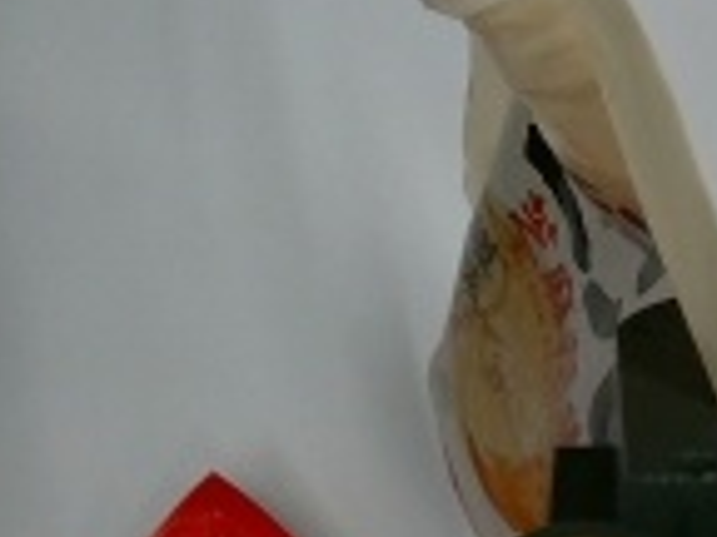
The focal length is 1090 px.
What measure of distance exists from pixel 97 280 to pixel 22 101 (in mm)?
49

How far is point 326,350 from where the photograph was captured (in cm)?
28.5

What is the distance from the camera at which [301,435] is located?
0.918 ft

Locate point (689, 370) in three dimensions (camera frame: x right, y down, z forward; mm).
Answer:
(28, 9, 89)

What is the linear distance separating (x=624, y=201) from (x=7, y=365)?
0.691ft

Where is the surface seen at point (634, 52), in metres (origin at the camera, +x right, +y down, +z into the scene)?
(0.023, -0.018, 0.087)

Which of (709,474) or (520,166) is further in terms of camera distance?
(520,166)

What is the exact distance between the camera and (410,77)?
11.94 inches

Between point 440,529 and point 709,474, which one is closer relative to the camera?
point 709,474

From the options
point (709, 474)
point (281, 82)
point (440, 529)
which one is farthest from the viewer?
point (281, 82)

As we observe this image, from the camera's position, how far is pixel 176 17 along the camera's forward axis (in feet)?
1.001

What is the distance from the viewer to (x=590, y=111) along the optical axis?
0.314 feet

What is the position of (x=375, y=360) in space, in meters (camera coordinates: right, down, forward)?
(0.006, 0.024, 0.285)

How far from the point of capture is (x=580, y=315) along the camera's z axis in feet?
0.410

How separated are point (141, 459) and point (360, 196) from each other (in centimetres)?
8.5

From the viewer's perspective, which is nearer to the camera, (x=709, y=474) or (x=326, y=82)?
(x=709, y=474)

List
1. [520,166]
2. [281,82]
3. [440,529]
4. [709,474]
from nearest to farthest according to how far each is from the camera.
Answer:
1. [709,474]
2. [520,166]
3. [440,529]
4. [281,82]

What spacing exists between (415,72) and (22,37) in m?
0.098

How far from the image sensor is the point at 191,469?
0.277m

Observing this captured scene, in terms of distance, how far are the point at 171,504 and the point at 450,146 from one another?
0.379 feet

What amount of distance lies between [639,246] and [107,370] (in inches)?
7.86

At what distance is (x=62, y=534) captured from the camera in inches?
10.76

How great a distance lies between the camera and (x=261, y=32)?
305mm
